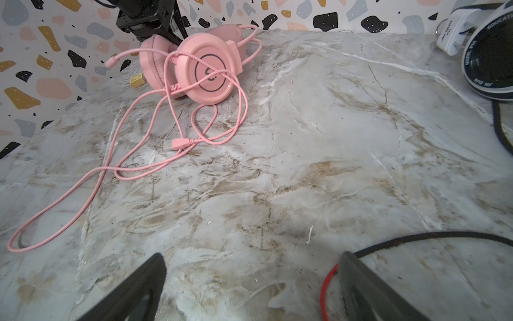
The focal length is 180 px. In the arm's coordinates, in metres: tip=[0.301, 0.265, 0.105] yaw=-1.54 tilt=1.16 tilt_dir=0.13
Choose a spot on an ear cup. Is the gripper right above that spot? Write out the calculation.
Ear cup: at (212, 68)
Where the gripper would land: (271, 283)
Error right in the image ≈ -0.064 m
Error up in the image ≈ 0.262 m
Image right, in the arm's axes = (cos(yaw), sin(yaw)) = (cos(-1.54), sin(-1.54)) = (0.031, -1.000)
Image up, in the arm's axes = (-sin(yaw), cos(yaw)) = (1.000, 0.031)
Move = error right * image right + error up * image up = -0.064 * (0.031, -1.000) + 0.262 * (1.000, 0.031) = (0.260, 0.072) m
Target = tip + move = (0.301, 0.265) + (0.260, 0.072) = (0.561, 0.337) m
Length of the move = sqrt(0.260^2 + 0.072^2) = 0.270 m
Lined up (within 0.02 m)? 0.270 >= 0.02, so no
